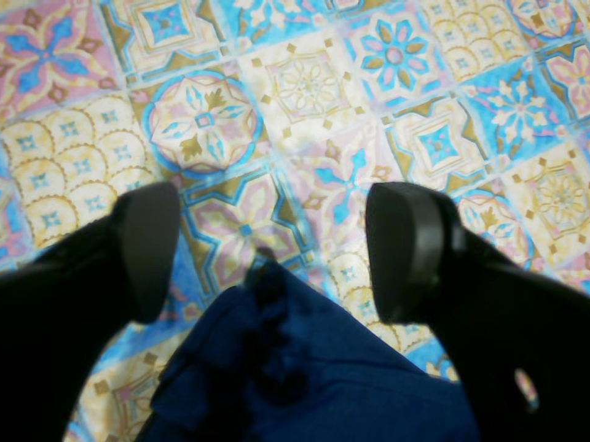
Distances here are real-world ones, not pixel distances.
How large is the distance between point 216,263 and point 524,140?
0.957 ft

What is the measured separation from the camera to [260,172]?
25.5 cm

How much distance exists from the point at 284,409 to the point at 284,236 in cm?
11.8

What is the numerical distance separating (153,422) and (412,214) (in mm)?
215

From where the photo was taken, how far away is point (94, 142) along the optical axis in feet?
0.771

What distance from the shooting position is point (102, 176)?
9.12 inches

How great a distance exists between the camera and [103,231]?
72 millimetres

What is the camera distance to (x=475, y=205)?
286mm

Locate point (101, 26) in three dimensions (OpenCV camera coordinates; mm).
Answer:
(-150, -151, 253)

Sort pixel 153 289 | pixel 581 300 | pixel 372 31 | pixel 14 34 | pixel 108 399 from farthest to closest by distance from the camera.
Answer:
pixel 372 31
pixel 14 34
pixel 108 399
pixel 153 289
pixel 581 300

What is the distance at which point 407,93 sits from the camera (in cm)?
29.4

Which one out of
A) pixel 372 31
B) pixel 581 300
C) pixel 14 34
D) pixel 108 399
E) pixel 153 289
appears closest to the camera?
pixel 581 300

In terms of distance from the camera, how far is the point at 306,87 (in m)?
0.276

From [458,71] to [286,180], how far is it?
0.194 metres

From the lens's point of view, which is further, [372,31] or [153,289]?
[372,31]

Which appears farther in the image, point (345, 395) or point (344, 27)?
point (344, 27)

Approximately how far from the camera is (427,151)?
287 millimetres

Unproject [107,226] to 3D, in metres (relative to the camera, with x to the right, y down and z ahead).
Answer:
(-0.042, 0.001, 0.073)

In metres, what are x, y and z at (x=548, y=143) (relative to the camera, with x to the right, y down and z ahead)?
(0.232, -0.071, 0.312)

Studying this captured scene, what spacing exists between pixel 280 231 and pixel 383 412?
14.4 cm

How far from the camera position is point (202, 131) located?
0.825ft

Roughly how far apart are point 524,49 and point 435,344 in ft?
0.961
